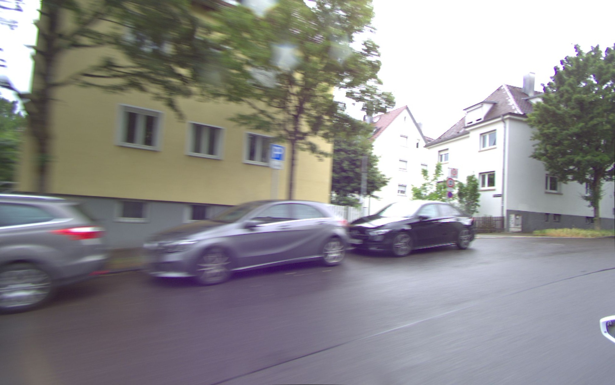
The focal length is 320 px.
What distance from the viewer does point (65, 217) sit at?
4.46 meters

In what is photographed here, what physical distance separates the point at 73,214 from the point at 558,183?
2745cm

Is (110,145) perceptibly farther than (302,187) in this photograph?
No

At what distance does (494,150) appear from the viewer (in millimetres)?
21807

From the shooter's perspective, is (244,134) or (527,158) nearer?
(244,134)

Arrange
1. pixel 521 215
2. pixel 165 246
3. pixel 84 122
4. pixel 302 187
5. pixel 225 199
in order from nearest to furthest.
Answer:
pixel 165 246, pixel 84 122, pixel 225 199, pixel 302 187, pixel 521 215

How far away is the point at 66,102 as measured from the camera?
8.96m

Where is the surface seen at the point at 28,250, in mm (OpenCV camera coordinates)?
(-3628, 687, 4071)

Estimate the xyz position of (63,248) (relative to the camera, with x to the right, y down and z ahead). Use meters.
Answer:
(-3.38, 0.71, 4.34)

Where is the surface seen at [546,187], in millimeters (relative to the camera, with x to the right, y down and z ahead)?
(16644, -486, 22185)

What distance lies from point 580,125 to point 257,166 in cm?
1707

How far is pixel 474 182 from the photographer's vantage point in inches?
859

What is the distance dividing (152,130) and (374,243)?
31.8ft

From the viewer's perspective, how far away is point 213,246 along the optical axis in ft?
18.1

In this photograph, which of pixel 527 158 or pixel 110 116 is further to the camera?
pixel 527 158

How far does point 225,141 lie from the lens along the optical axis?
443 inches

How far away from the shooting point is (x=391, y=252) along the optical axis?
819 centimetres

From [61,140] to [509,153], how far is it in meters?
23.7

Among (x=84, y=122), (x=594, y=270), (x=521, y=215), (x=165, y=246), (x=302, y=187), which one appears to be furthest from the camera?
(x=521, y=215)

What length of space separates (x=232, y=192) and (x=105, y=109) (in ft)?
14.8

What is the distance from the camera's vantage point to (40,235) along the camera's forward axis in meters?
4.18

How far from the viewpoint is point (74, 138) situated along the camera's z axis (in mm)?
9055

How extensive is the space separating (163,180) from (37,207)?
6213 millimetres
